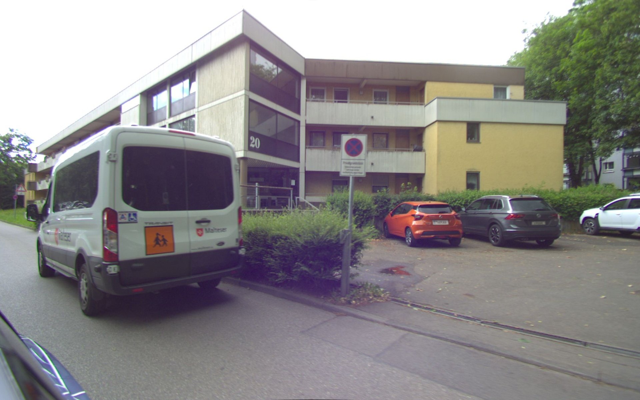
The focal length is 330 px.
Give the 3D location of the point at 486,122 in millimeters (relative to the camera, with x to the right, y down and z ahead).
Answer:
(9616, -4140, 18648)

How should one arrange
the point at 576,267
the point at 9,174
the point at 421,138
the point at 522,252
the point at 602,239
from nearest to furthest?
1. the point at 576,267
2. the point at 522,252
3. the point at 602,239
4. the point at 421,138
5. the point at 9,174

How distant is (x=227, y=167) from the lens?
432cm

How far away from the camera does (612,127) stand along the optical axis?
21896 mm

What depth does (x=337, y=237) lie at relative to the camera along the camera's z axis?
4.98 m

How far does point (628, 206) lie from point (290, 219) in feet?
46.1

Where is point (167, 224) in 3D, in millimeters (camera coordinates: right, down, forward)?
(-1613, 267, 3630)

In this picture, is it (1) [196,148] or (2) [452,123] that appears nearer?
(1) [196,148]

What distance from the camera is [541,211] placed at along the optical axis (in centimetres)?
1011

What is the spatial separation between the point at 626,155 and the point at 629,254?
42.9 meters

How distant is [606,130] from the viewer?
73.7ft

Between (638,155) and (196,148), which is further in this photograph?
(638,155)

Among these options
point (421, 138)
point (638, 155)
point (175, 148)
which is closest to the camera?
point (175, 148)

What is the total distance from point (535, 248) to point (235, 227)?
9.78 m

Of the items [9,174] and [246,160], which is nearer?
[246,160]

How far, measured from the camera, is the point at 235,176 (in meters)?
4.37

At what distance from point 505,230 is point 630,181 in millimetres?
43262

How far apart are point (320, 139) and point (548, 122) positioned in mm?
13092

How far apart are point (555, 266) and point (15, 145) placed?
84083 millimetres

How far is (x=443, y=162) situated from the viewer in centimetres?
1843

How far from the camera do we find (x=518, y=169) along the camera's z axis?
61.3ft

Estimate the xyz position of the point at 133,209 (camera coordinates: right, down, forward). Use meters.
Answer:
(-1.88, 0.10, 3.45)

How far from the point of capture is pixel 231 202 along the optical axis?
14.1ft
